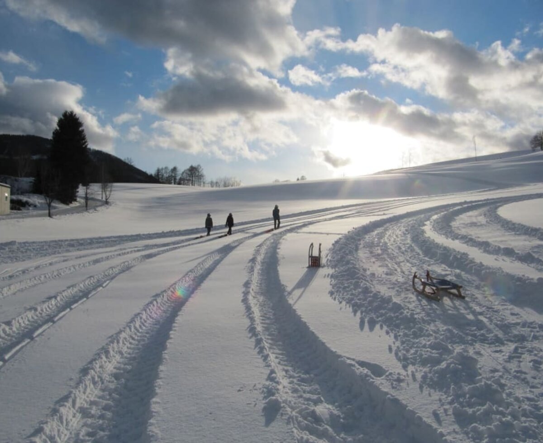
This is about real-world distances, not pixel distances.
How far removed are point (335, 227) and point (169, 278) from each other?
489 inches

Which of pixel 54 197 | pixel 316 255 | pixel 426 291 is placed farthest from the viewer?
pixel 54 197

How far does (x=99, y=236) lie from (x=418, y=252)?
1822cm

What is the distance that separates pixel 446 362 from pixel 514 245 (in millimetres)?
8304

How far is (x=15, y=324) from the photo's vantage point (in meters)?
6.25

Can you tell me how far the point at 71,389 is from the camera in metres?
4.22

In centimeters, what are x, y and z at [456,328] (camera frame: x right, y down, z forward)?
(328, 190, 586)

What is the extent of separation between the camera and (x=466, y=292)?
24.8ft

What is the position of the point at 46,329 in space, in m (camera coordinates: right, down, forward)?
(-4.15, 2.00, 6.08)

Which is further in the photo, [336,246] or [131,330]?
[336,246]

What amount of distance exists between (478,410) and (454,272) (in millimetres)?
6089

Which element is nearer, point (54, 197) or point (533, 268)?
point (533, 268)

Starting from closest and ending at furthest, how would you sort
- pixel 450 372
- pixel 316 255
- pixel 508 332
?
pixel 450 372 → pixel 508 332 → pixel 316 255

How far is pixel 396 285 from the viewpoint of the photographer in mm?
8359

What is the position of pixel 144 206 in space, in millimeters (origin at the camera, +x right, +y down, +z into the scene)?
(-17616, -2104, 45812)

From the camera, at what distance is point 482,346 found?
5.17m

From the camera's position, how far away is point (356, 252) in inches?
492

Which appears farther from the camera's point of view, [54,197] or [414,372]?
[54,197]

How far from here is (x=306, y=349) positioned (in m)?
5.31

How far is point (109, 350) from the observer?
523 cm

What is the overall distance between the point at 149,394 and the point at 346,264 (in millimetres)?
7734

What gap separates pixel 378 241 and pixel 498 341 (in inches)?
367

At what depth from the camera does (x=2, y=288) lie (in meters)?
9.00
